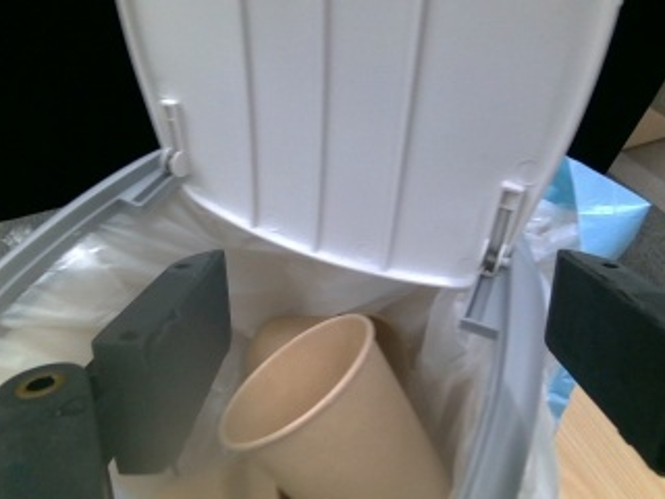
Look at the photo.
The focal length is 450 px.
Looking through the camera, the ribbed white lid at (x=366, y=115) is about 16 cm away.
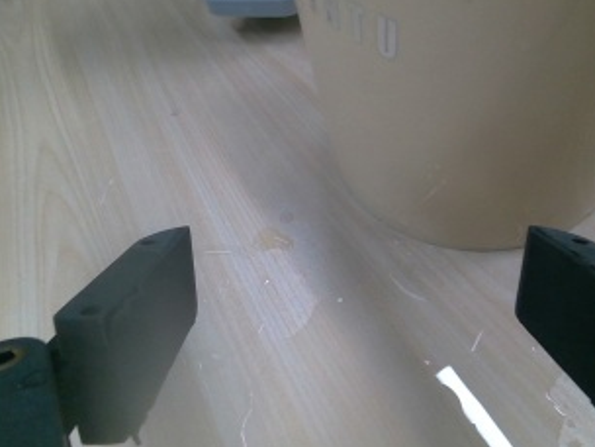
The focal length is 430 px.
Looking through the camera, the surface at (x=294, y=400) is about 16 cm away.
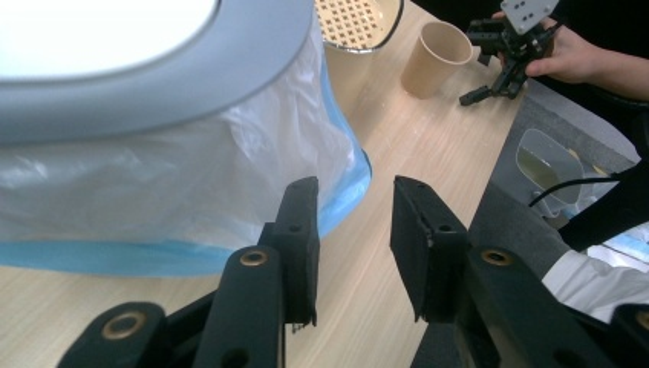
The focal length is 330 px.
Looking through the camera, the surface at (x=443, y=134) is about 46 cm away.
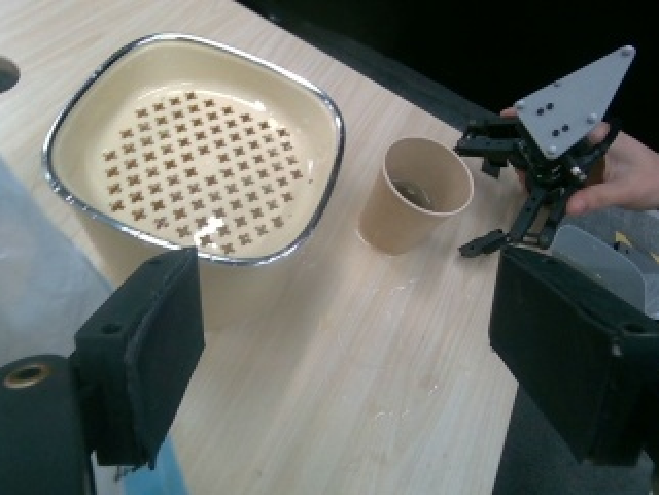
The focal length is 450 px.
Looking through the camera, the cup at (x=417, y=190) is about 39 cm away.
